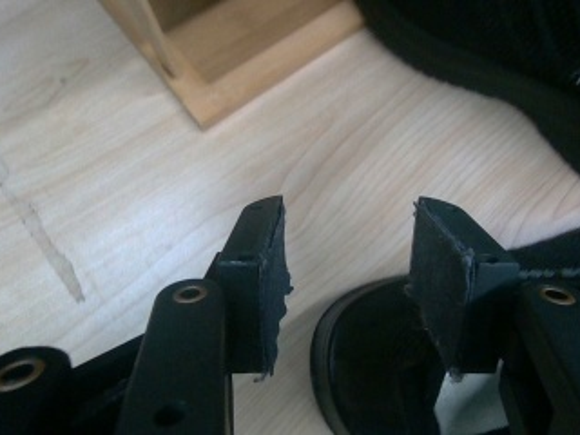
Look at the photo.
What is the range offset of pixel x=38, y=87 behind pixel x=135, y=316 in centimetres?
5.1
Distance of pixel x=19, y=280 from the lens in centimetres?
22.8
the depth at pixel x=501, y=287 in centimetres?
7.3
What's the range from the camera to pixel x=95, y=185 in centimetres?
24.5
